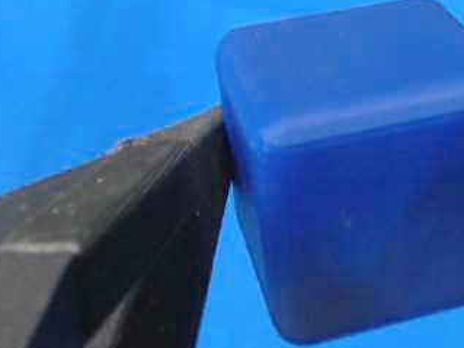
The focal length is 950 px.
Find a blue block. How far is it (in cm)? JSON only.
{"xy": [370, 160], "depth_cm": 13.3}
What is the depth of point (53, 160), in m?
0.469
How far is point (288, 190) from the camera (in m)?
0.132
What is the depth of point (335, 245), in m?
0.138
